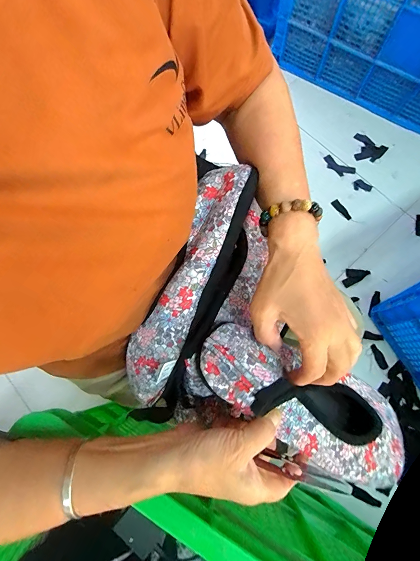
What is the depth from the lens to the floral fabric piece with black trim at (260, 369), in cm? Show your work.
Opposite edges: (203, 343), (403, 463)
True size across the line of sight ~ 21.9 cm
Size in the image = sqrt((403 - 203)**2 + (463 - 343)**2) = 233 px
Focal length ~ 290 px
Depth = focal length * true size / size in the image = 290 * 21.9 / 233 = 27.3 cm
